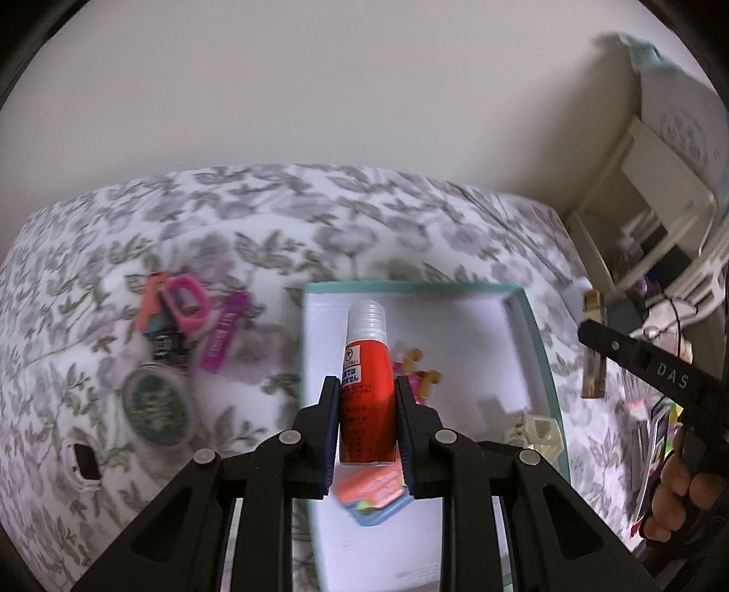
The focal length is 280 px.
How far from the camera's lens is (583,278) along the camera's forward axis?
30.7cm

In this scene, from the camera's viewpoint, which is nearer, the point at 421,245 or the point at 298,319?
the point at 298,319

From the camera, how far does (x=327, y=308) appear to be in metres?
0.259

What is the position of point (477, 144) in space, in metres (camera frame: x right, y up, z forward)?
(0.182, 0.269, 0.360)

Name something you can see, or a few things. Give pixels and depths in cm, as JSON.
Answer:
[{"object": "red tube", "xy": [369, 359], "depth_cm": 11.4}, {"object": "purple tube", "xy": [225, 339], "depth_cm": 22.5}, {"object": "round green tin", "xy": [160, 405], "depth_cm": 16.1}]

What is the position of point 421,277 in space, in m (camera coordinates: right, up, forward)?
(0.063, 0.038, 0.297)

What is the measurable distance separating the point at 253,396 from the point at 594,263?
1.929ft

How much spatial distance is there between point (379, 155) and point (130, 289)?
1.272ft

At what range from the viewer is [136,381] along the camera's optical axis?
0.509 feet

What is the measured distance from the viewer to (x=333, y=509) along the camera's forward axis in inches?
7.00

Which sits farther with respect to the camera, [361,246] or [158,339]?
[361,246]

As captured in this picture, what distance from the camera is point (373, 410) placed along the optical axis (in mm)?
102

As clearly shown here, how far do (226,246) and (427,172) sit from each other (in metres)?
0.321

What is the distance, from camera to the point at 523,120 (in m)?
0.315

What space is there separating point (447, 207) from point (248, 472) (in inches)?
15.20

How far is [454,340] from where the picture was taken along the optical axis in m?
0.262

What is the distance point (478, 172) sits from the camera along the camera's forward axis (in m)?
0.402

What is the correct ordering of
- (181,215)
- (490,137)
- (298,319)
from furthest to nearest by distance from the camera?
(490,137) → (181,215) → (298,319)
